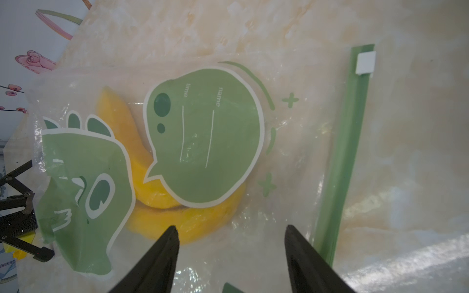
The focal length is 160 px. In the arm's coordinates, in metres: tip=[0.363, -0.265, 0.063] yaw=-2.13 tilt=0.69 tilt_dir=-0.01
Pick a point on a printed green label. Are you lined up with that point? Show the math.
Printed green label: pixel (204, 117)
Going straight down, the gripper lands at: (256, 211)
Gap right in the picture ~ -0.034 m
Gap up in the picture ~ 0.074 m
Picture right, in the arm's axes = (cos(yaw), sin(yaw)) = (cos(-2.13), sin(-2.13)) = (-0.531, -0.848)
Picture up, in the arm's axes = (-sin(yaw), cos(yaw)) = (0.848, -0.531)
Move = gap right * picture right + gap up * picture up = -0.034 * (-0.531, -0.848) + 0.074 * (0.848, -0.531) = (0.081, -0.010) m
New position = tip + move = (0.363, -0.265) + (0.081, -0.010) = (0.444, -0.275) m
Length of the move = sqrt(0.081**2 + (-0.010)**2) = 0.082 m
Lined up (within 0.02 m)? 0.082 >= 0.02, so no
